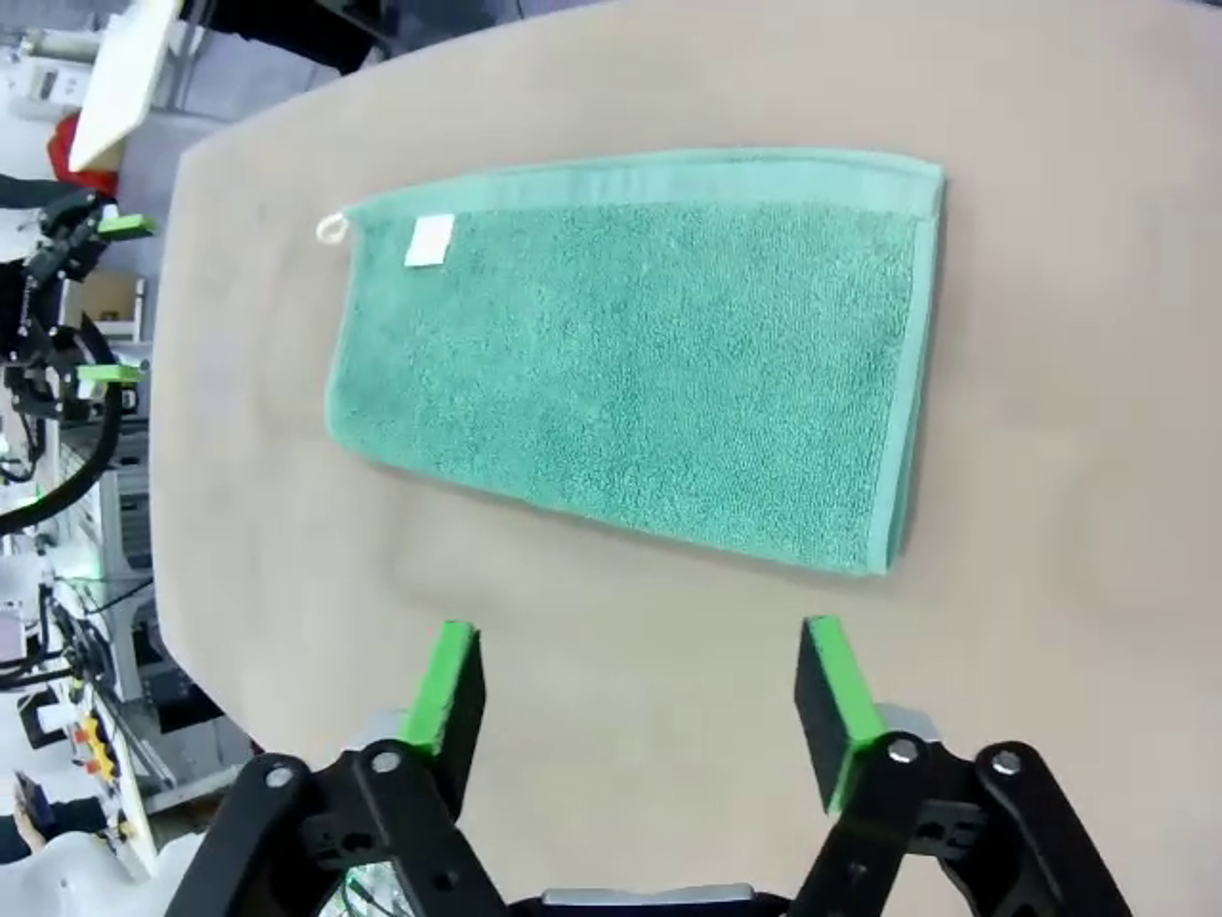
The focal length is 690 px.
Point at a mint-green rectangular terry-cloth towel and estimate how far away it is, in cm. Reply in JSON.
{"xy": [669, 344], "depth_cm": 30.7}
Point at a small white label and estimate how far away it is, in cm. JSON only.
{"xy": [430, 237], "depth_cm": 38.3}
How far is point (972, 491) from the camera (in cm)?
24.1
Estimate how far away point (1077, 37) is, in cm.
19.4
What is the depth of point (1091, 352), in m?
0.211
